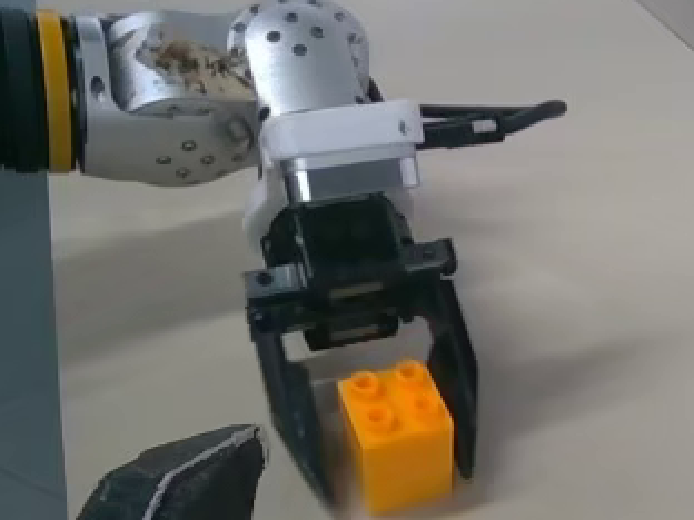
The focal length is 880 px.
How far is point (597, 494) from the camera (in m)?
0.309
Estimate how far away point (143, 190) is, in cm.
42.8
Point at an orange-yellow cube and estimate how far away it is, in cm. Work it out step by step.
Pixel: (397, 416)
Opposite edges: (383, 372), (420, 503)
Span in the image = sqrt((420 - 383)^2 + (503 - 372)^2) = 136 px
Real span: about 4.6 cm
Distance = focal length * real span / span in the image = 880 * 4.6 / 136 = 29.8 cm
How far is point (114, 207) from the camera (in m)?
0.417
